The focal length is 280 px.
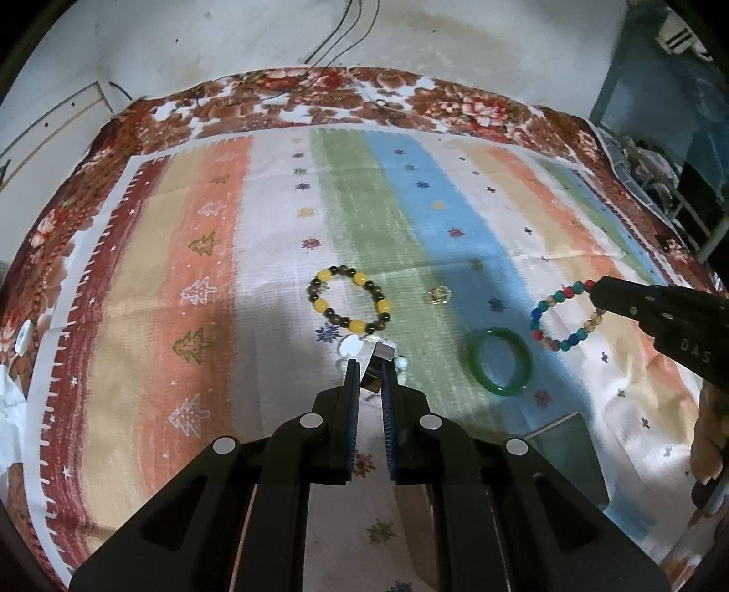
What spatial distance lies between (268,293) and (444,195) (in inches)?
12.24

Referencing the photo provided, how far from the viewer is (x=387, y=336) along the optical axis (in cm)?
25.8

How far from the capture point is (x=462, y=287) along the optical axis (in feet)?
1.007

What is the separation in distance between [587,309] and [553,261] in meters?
0.095

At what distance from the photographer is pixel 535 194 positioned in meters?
0.491

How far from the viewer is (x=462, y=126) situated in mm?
677

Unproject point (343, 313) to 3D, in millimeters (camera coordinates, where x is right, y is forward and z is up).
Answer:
(-25, 267, -12)

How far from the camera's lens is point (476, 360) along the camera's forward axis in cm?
25.0

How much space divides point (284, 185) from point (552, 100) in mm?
1275

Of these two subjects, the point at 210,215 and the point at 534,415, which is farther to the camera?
the point at 210,215

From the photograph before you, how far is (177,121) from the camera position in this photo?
49.7cm

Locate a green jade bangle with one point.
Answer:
(501, 360)

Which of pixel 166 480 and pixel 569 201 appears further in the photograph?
pixel 569 201

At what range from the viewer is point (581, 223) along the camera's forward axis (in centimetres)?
46.7

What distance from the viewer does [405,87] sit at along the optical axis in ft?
2.284

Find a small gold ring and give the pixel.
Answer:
(438, 295)

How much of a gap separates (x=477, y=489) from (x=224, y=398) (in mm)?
210

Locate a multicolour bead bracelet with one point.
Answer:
(563, 317)

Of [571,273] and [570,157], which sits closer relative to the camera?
[571,273]

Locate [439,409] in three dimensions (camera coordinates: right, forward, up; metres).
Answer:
(0.060, 0.222, -0.094)
